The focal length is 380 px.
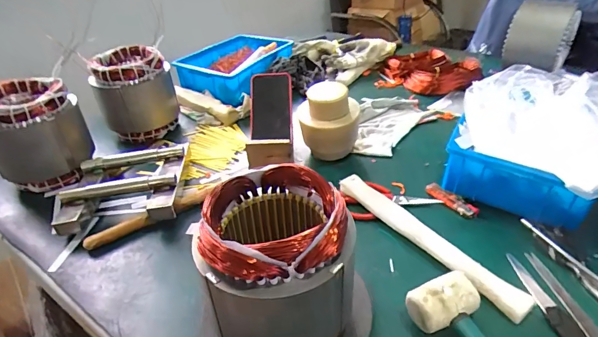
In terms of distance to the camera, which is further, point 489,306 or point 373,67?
point 373,67

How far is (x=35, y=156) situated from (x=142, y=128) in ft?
0.618

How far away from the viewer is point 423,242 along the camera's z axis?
51.1cm

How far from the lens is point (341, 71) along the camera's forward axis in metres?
1.024

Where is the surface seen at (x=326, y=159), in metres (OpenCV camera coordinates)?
(0.052, -0.017, 0.708)

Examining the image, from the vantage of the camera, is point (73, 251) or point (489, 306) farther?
point (73, 251)

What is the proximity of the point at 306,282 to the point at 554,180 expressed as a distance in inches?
14.88

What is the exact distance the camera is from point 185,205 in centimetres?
60.7

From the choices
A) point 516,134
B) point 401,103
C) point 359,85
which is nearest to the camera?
point 516,134

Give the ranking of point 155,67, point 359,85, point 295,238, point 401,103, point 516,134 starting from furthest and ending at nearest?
point 359,85 > point 401,103 > point 155,67 > point 516,134 > point 295,238

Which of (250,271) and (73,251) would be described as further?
(73,251)

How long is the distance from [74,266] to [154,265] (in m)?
0.110

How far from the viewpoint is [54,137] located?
0.628 m

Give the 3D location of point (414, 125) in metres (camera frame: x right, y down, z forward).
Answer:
(0.242, -0.091, 0.798)

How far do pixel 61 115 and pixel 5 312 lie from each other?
0.663 m

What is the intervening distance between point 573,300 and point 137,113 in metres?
0.748

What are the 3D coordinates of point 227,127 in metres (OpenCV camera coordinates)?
(-0.153, -0.088, 0.813)

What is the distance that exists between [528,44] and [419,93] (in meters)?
0.244

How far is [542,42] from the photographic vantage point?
2.650ft

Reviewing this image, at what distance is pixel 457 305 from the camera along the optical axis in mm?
407

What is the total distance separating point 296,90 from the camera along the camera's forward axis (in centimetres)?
95.6

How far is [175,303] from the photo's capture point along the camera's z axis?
1.547ft

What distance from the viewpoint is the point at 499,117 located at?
624 millimetres
